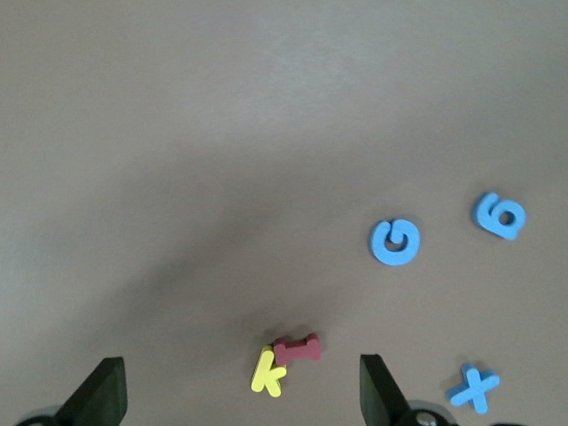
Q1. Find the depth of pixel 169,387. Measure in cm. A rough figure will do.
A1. 28

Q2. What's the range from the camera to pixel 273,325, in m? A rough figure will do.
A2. 0.28

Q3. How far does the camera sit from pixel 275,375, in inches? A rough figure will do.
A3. 11

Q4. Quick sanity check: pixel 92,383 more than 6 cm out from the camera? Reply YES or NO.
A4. YES.

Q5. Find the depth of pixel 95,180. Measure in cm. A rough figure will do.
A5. 25

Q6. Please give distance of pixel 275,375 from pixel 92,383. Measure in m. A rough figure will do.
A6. 0.17

